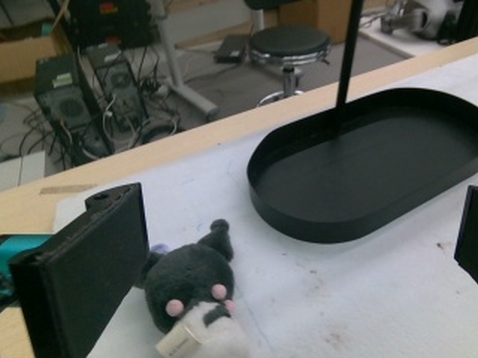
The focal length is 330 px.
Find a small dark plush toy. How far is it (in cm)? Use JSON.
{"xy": [185, 282], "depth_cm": 21.0}
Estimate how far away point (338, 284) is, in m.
0.261
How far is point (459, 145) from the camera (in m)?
0.381
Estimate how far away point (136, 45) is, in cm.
241.1
